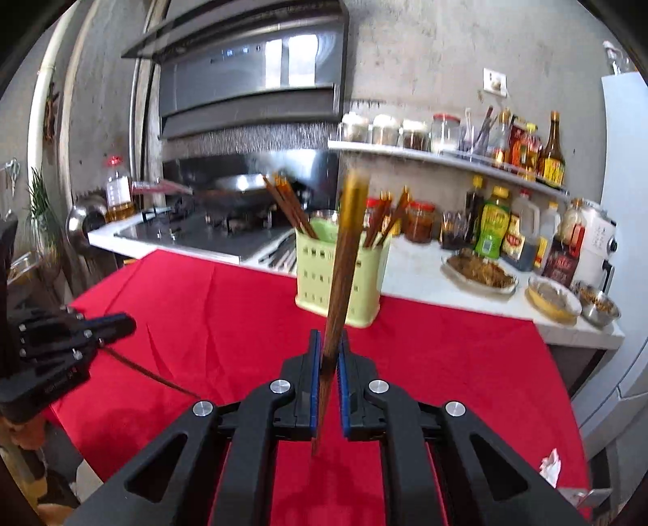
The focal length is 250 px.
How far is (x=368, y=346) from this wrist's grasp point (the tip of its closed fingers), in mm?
243

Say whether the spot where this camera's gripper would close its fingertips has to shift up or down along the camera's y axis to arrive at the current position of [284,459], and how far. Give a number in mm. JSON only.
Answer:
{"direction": "down", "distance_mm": 147}

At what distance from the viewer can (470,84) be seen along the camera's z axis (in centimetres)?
53.6

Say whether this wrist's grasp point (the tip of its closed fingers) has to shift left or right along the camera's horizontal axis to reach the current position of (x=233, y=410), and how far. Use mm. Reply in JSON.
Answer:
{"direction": "left", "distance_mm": 30}

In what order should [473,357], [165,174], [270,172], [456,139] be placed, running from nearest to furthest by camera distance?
[473,357], [456,139], [270,172], [165,174]

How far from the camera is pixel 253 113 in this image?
2.489 feet

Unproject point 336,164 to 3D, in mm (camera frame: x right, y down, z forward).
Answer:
(33, -393, 810)

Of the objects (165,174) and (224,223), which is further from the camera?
(165,174)

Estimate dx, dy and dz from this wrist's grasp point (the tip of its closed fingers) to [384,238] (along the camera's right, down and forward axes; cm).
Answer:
(7.5, -8.8, 19.5)

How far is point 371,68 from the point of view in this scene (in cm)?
61.1

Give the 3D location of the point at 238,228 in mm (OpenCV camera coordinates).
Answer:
(-276, -151, 731)

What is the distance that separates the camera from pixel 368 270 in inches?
13.88

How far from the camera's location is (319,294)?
0.410 meters

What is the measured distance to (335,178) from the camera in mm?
834

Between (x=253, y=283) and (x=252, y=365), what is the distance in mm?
218

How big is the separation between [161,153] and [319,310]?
1246mm

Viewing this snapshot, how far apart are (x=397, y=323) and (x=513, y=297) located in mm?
363

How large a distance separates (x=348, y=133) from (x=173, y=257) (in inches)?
24.11

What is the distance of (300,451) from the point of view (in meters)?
0.209

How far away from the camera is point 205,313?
1.295ft

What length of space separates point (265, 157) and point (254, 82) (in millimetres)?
312

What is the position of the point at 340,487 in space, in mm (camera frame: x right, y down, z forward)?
(13, 201, 175)

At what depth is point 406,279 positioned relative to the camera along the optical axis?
1.809 ft

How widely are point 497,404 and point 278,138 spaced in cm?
98.8

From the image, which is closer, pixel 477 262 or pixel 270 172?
pixel 477 262

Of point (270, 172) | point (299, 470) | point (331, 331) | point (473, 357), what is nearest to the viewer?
point (331, 331)

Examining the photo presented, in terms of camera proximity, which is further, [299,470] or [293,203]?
[293,203]
